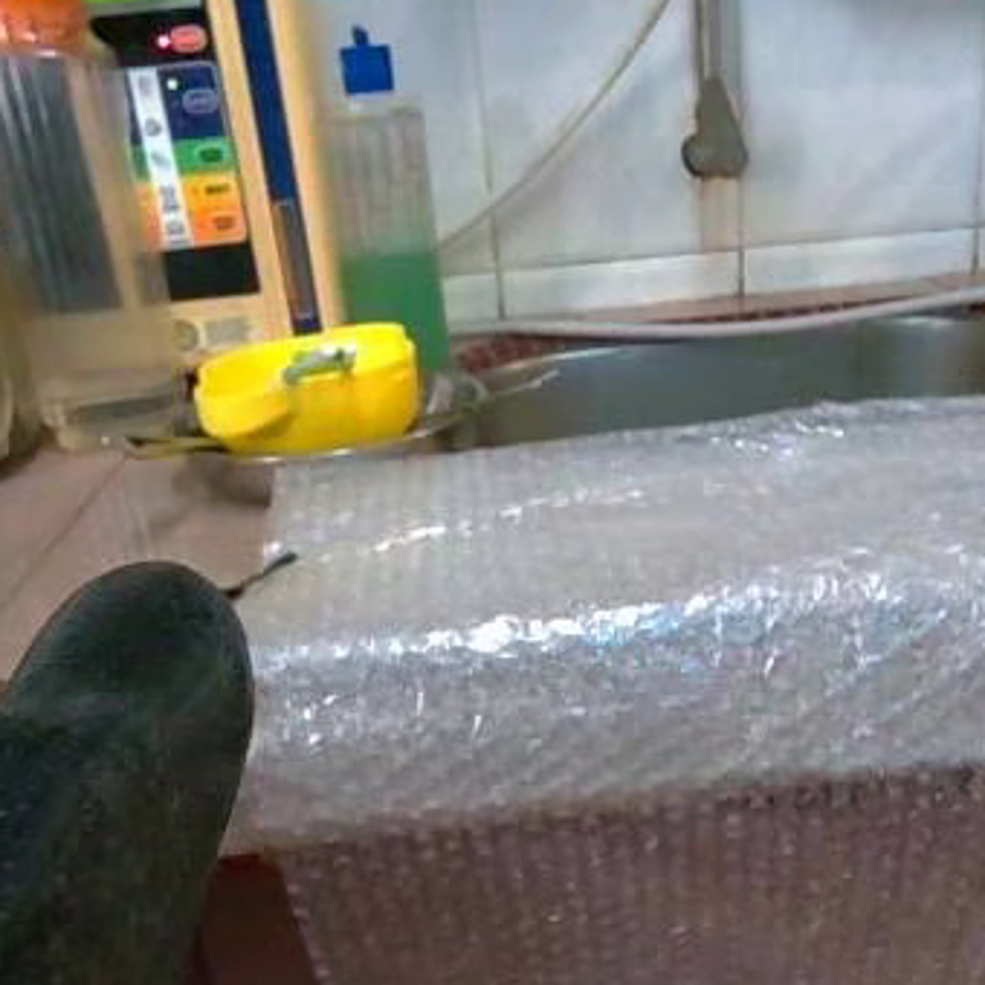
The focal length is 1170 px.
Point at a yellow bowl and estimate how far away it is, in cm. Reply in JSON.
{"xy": [331, 389], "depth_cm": 54.3}
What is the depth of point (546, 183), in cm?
88.4
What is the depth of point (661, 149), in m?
0.88
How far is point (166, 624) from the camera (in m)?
0.09
